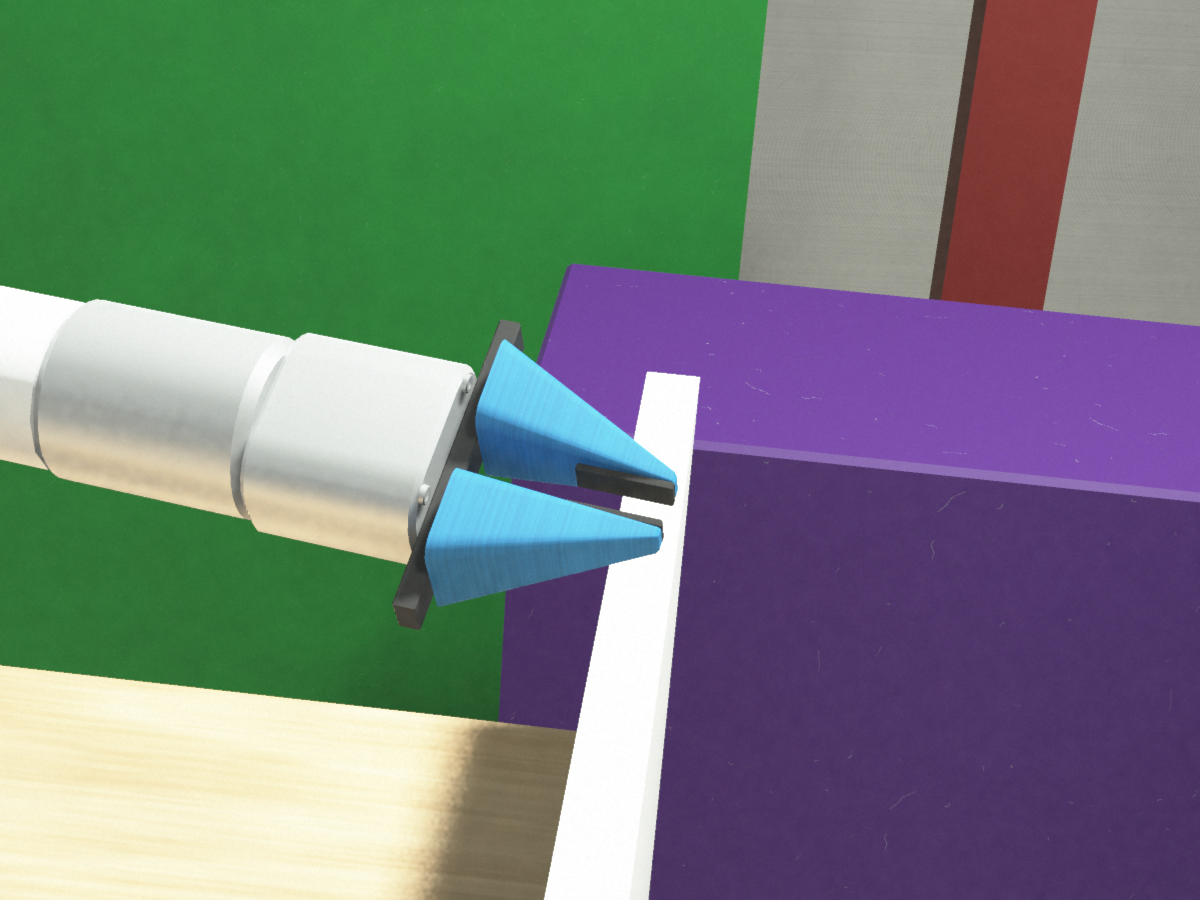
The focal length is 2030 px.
Prompt: Which sits in front relative to the camera, the spot at column 514, row 417 or the spot at column 641, row 346?
Response: the spot at column 514, row 417

Prompt: Estimate how far from the lens the spot at column 593, row 357 is.
Response: 48.2 inches

Prompt: In this image, which is closer: the spot at column 245, row 722 or the spot at column 124, row 489?
Response: the spot at column 124, row 489

Prompt: From the spot at column 245, row 722, how far is the spot at column 838, row 537?
Response: 17.1 inches

Prompt: Find the depth of the spot at column 838, row 537.
Response: 45.1 inches

Prompt: Report the depth value at the spot at column 926, row 312.
Response: 52.3 inches

